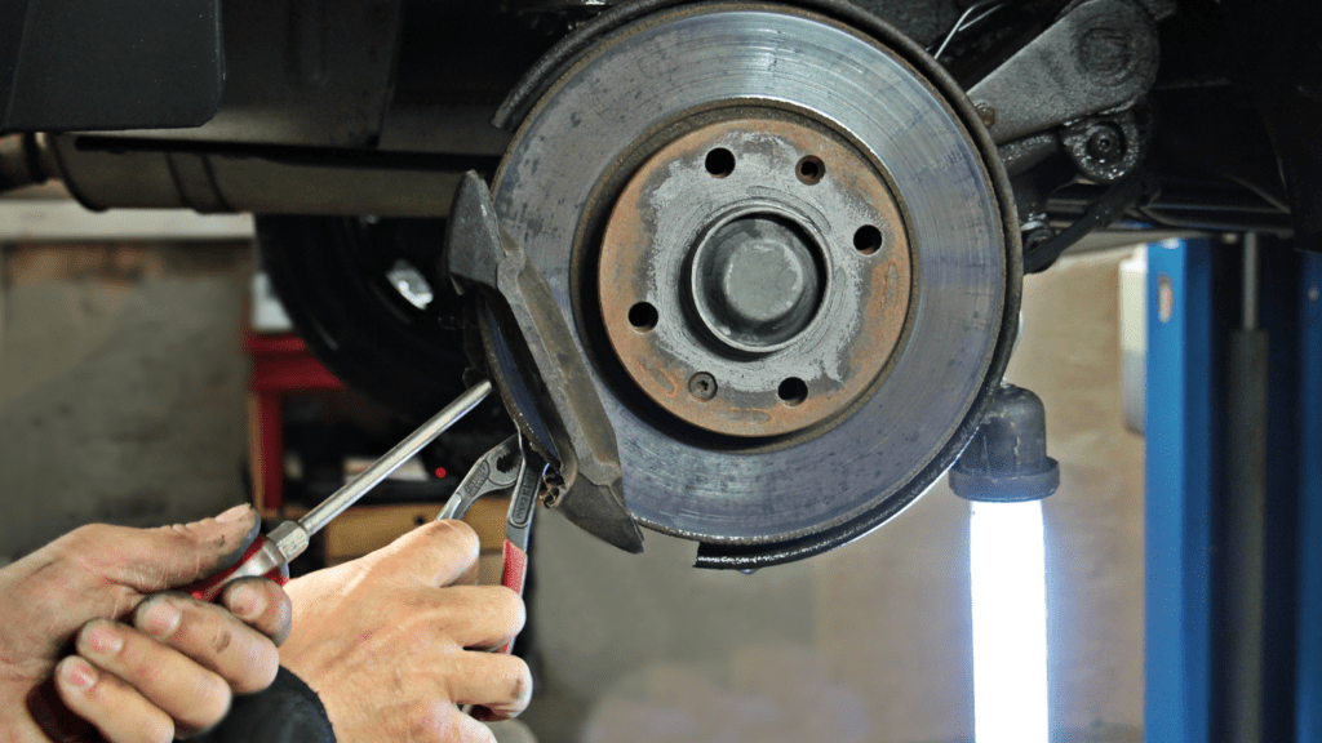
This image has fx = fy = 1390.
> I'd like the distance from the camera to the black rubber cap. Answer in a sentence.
Its depth is about 0.676 metres.
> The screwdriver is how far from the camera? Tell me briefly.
0.591 metres.
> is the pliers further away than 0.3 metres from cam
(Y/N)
Y.
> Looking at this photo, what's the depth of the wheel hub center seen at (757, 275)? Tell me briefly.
About 0.598 metres from the camera.
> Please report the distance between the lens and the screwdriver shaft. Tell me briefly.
0.590 metres or so.
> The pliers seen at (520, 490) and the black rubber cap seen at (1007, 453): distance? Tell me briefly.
approx 0.239 metres
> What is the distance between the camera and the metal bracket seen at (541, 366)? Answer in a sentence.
That's 0.575 metres.
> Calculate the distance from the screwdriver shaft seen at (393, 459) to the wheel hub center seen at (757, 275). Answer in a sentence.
I'd say 0.173 metres.
